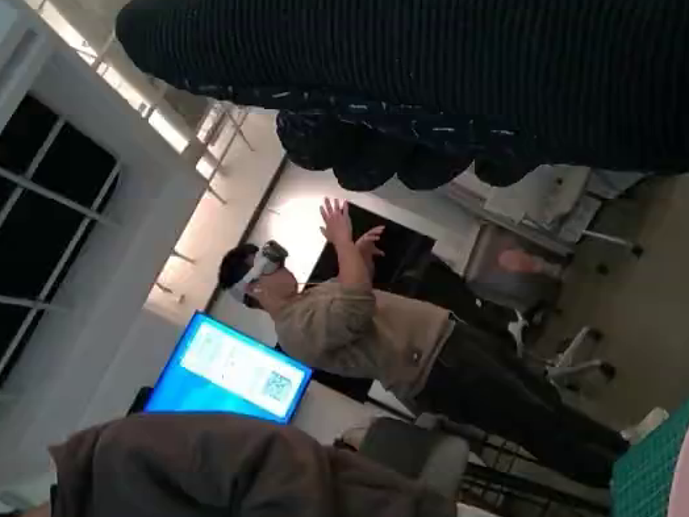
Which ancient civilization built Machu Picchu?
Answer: The Inca civilization built Machu Picchu.
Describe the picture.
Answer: A tilted view of a room shows a person in a white headset and tan top raising their hands near a lit blue and white screen, with dark fabric-like shapes in the foreground.
In this picture, how far from the camera is the person at <364, 321>?
Answer: 1.357 m from the camera.
Compute the depth of pixel <584, 21> in camera coordinates.
Answer: Approximately 0.058 m.
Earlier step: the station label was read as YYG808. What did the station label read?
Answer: YYG808
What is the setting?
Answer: It is an indoor room that looks like an office or lab.
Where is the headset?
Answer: The headset is on the person's head.
